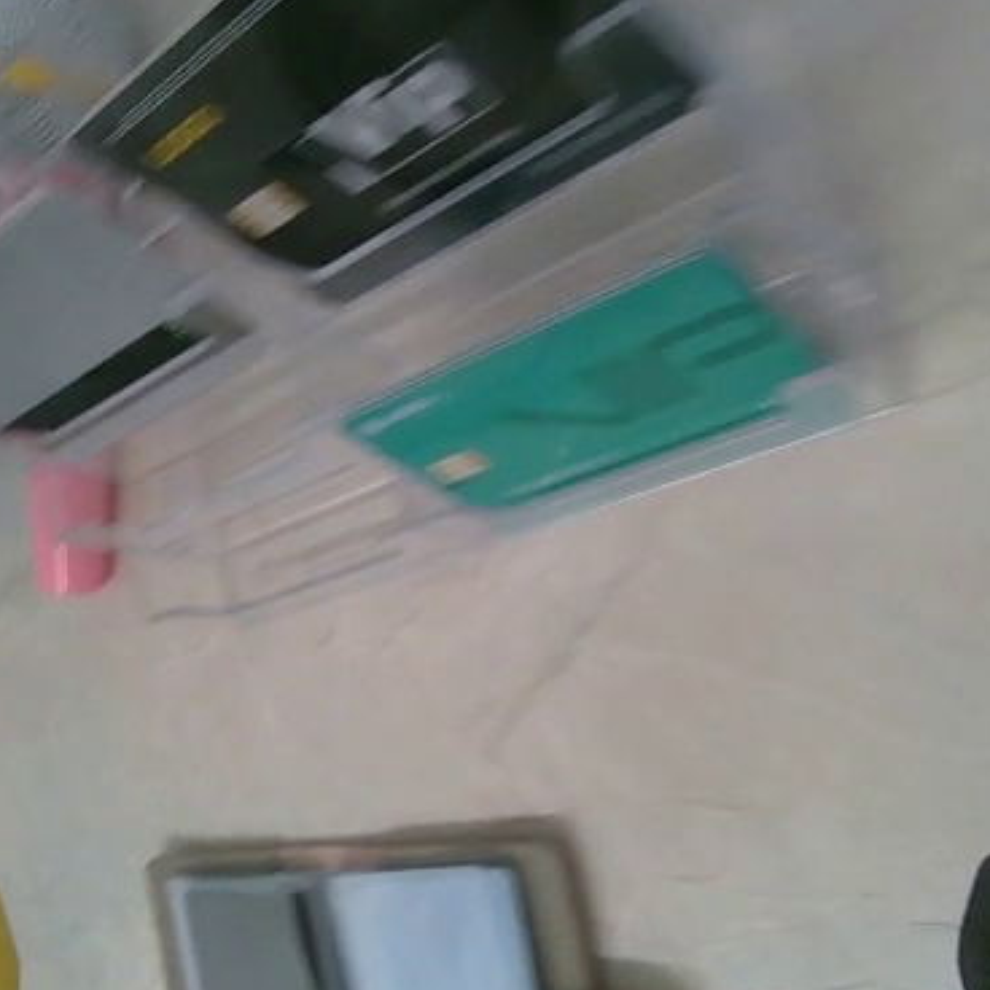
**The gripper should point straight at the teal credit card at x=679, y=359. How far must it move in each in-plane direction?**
right: 1.3 inches, then up: 0.7 inches

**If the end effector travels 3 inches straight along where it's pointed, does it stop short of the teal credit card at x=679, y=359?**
yes

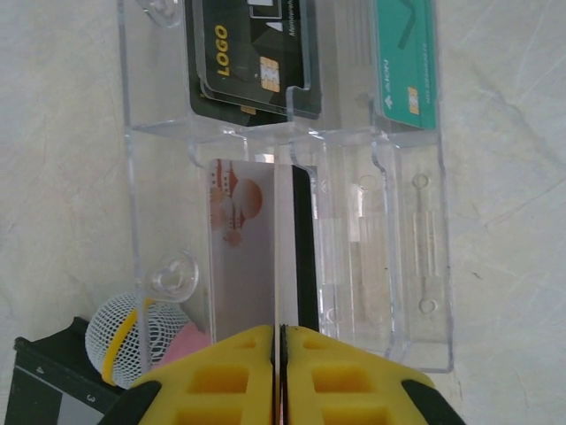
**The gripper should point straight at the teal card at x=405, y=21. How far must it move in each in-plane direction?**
right: 2.0 inches, then up: 3.2 inches

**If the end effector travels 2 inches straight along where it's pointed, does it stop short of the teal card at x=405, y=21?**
yes

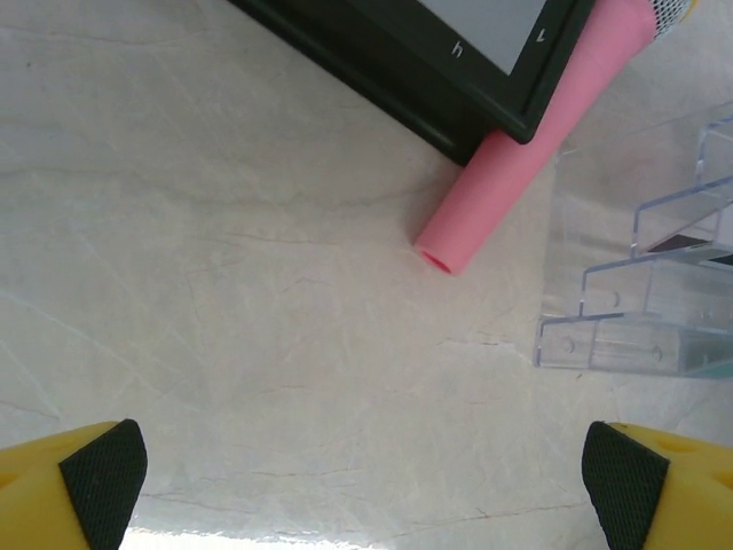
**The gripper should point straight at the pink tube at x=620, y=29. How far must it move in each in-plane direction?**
right: 4.0 inches, then up: 3.3 inches

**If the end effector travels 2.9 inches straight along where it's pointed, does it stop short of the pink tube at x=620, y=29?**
yes

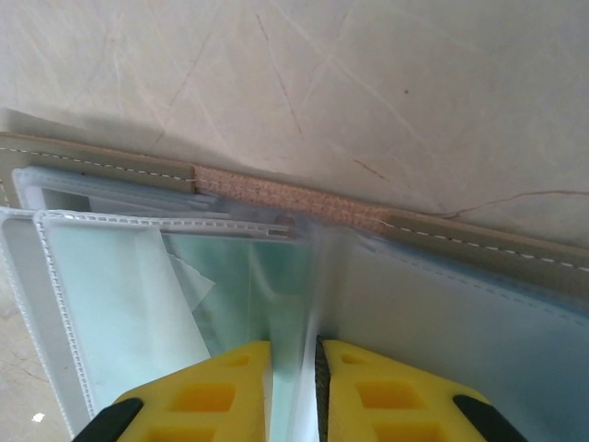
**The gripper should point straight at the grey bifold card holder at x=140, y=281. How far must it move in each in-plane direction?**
left: 1.3 inches, then up: 1.0 inches

